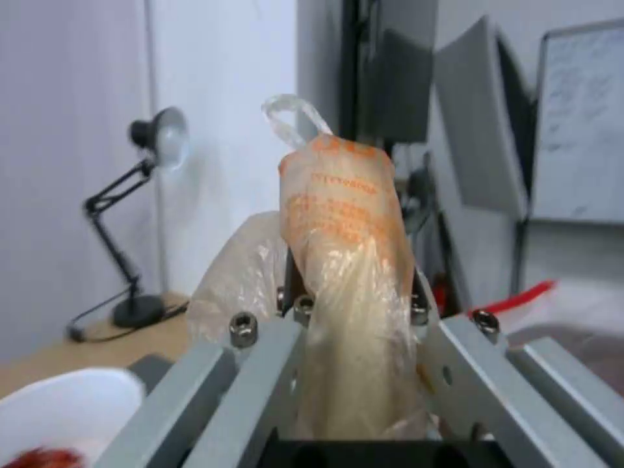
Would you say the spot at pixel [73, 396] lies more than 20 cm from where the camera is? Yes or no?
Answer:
yes
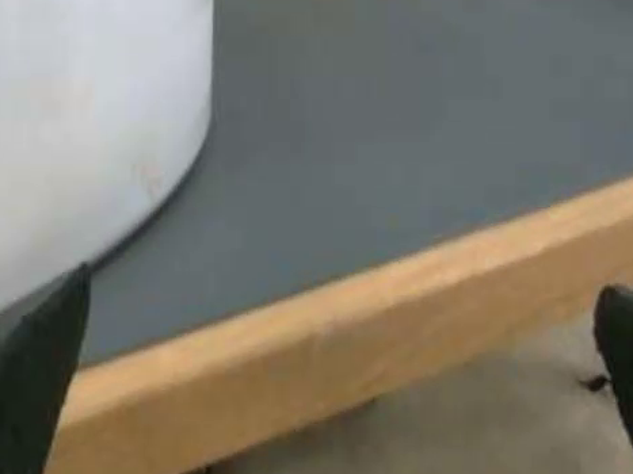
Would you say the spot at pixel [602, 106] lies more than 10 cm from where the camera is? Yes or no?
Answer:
yes
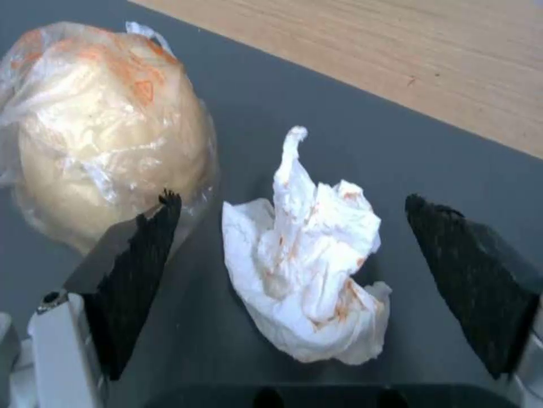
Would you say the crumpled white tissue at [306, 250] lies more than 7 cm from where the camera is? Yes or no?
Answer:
yes
